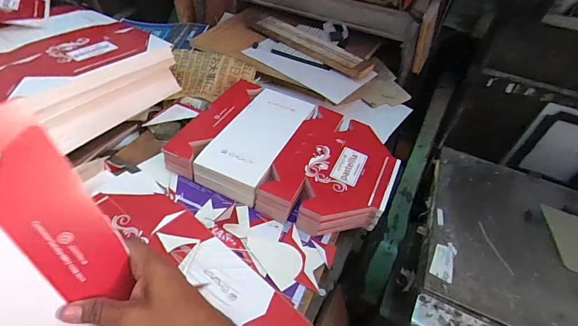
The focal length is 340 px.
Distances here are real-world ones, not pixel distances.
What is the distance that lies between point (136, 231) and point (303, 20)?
2.450 feet

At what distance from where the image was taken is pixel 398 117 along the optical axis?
82.0cm

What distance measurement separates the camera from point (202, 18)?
1003mm

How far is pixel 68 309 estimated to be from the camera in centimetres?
31.7

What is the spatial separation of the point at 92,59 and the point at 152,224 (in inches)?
15.05

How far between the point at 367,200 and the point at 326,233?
8.9cm

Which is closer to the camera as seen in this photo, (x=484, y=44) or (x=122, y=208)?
(x=122, y=208)

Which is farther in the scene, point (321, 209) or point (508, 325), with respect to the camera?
point (321, 209)

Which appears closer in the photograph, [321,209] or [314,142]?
[321,209]

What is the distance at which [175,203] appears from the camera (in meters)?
0.56

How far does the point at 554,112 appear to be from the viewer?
783 millimetres

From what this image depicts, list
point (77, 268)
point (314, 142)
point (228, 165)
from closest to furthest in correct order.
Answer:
point (77, 268)
point (228, 165)
point (314, 142)

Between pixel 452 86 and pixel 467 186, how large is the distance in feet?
0.95

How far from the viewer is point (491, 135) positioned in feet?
3.26

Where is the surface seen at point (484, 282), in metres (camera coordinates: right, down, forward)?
(0.257, 0.157, 0.452)

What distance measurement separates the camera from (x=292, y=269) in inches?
20.88

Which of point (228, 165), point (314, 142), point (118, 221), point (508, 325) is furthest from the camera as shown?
point (314, 142)

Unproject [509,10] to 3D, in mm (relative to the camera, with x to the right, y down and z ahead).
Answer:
(453, -313, 705)

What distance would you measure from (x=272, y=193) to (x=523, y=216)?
48.6 cm

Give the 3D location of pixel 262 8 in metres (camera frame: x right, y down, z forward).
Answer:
(-0.081, -0.477, 1.058)

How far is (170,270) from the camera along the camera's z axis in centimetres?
36.3

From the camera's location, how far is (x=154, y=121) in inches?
28.85

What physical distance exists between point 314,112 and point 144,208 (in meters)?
0.38
